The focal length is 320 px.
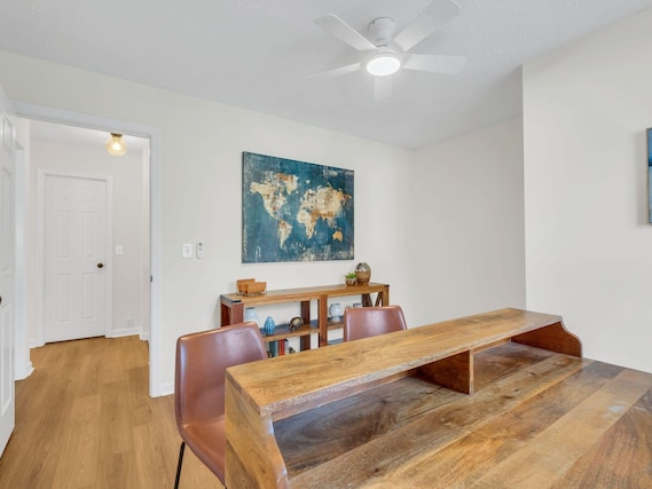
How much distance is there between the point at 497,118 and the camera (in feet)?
10.0

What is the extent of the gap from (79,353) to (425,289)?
4.00m

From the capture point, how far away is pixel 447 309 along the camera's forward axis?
3.68 meters

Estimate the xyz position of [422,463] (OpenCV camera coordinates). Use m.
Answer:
(0.23, 0.52, 0.75)

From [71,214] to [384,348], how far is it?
4643 mm

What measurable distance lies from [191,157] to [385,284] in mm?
2305

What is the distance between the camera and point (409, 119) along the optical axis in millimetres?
3149

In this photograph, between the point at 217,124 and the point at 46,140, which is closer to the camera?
the point at 217,124

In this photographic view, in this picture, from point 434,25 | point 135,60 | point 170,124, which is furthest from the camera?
point 170,124

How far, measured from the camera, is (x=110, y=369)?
321 centimetres

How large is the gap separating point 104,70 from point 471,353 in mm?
2924

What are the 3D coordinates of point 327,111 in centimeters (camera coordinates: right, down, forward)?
(2, -124, 301)

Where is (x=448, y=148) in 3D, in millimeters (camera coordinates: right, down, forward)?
(1449, -1130, 3710)

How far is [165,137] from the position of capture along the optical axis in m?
2.65

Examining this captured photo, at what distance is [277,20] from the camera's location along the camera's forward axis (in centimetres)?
179

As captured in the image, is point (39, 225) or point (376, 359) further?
point (39, 225)

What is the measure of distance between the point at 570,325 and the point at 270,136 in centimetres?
282

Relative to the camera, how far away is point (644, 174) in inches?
64.6

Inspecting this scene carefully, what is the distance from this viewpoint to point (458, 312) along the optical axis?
11.7 feet

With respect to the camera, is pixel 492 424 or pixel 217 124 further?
pixel 217 124

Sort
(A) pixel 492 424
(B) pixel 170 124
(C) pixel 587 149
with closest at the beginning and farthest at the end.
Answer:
(A) pixel 492 424 < (C) pixel 587 149 < (B) pixel 170 124

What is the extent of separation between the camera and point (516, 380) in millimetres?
1168

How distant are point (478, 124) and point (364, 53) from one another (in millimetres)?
1742
